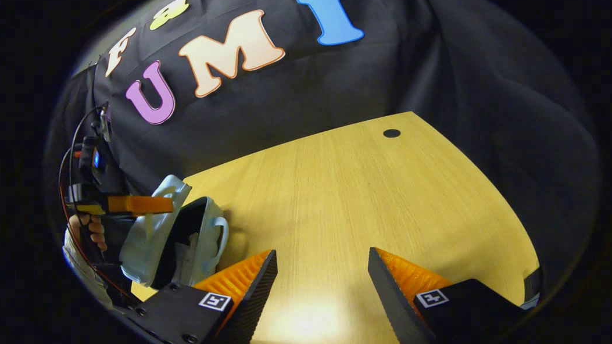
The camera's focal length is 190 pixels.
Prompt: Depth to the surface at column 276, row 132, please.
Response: The surface at column 276, row 132 sits about 74.7cm away.

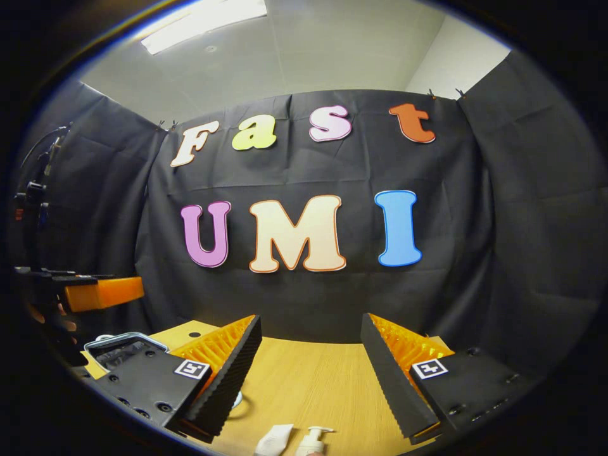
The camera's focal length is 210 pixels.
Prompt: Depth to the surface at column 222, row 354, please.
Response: The surface at column 222, row 354 sits about 8.6cm away.

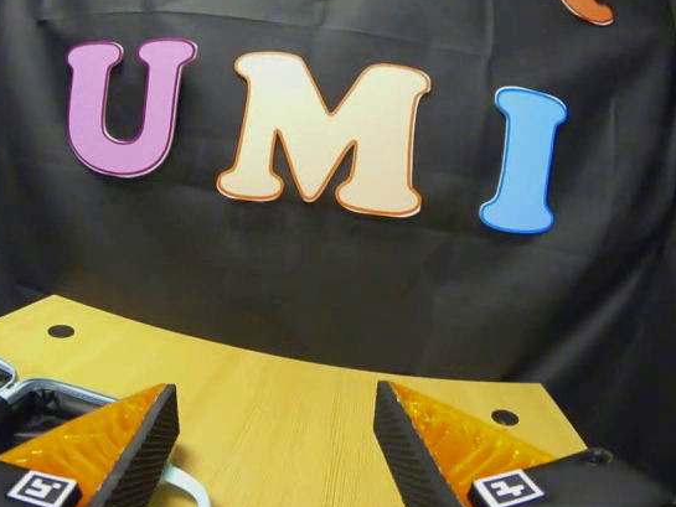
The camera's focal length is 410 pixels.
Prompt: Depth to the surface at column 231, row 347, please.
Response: The surface at column 231, row 347 sits about 79.6cm away.

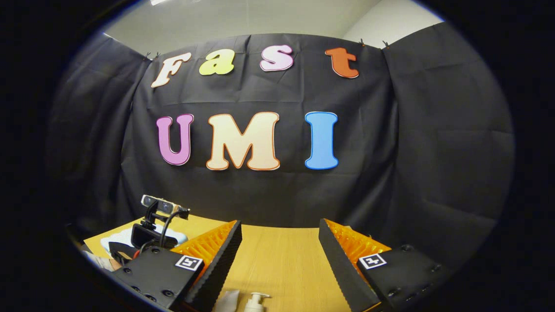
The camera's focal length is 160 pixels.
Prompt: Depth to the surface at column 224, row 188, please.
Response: The surface at column 224, row 188 sits about 80.3cm away.

